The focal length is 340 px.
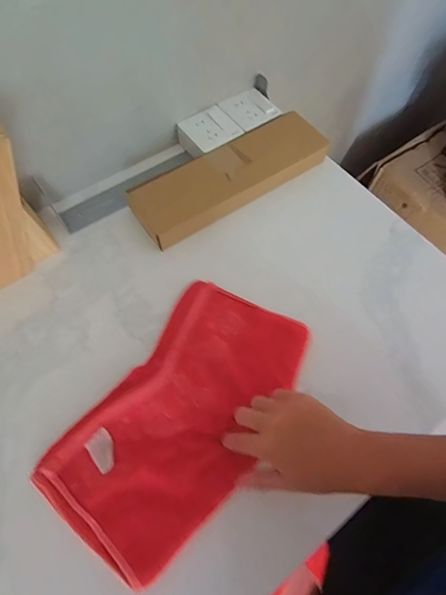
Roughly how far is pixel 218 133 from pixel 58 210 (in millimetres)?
298

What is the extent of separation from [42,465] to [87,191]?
43.0cm

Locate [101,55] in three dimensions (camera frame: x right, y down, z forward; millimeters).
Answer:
(-193, -386, 537)

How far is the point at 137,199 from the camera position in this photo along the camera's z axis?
1.681 ft

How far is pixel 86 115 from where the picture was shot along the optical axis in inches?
22.28

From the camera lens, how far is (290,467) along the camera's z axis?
1.041ft

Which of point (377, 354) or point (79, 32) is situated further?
point (79, 32)

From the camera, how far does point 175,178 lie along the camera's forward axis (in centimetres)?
52.9

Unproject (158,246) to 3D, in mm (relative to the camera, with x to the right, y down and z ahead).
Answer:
(-100, -79, 522)

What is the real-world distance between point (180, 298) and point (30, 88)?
419 millimetres

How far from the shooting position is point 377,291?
49.6cm

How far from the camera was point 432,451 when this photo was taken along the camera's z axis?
1.022 ft

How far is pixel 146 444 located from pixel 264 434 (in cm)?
14.0

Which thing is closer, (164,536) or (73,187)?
(164,536)

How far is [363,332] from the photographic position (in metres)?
0.480

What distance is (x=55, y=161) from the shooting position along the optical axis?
0.566 meters

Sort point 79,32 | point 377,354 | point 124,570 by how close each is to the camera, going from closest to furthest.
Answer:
point 124,570 < point 377,354 < point 79,32

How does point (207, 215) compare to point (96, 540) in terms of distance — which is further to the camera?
point (207, 215)

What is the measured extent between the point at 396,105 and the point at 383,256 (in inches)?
37.17

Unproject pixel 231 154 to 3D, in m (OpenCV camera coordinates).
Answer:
(0.015, -0.237, 0.560)

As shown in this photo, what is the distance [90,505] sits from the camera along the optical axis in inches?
14.15

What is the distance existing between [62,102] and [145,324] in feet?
1.314

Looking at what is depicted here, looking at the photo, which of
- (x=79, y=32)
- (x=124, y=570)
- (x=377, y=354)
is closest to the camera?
(x=124, y=570)
